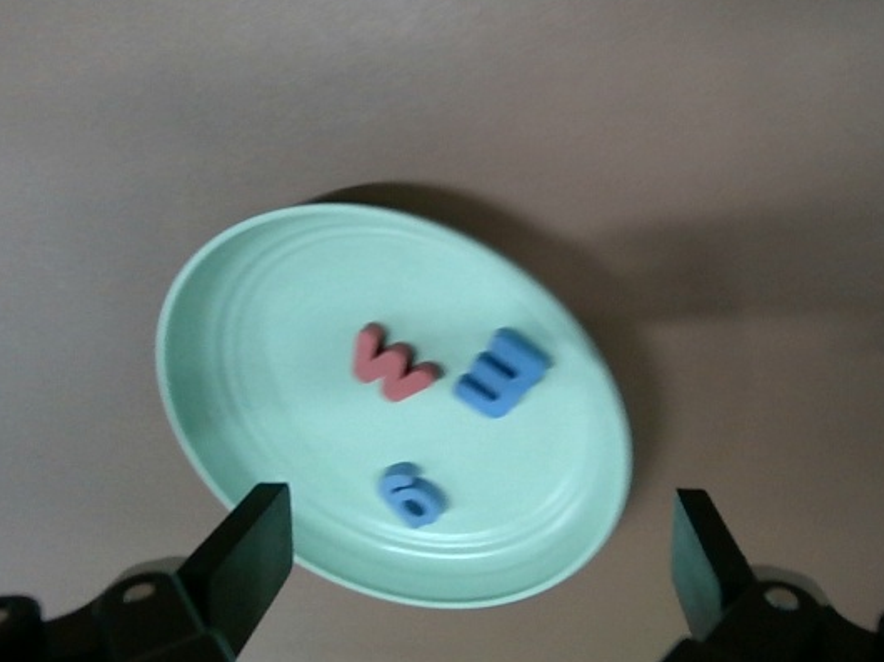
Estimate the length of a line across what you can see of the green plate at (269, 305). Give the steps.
True span ~ 19.4 cm
Opposite edges: (203, 248), (587, 559)
Apparent span = sqrt((587 - 203)**2 + (559 - 248)**2) = 494 px
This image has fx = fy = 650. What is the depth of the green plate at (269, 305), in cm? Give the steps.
Distance = focal length * true span / apparent span = 650 * 19.4 / 494 = 25.5 cm
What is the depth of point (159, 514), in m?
0.361
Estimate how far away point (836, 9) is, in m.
0.186
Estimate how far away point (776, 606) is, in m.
0.103
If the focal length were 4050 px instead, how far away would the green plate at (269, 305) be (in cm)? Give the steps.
Distance = focal length * true span / apparent span = 4050 * 19.4 / 494 = 159.0 cm
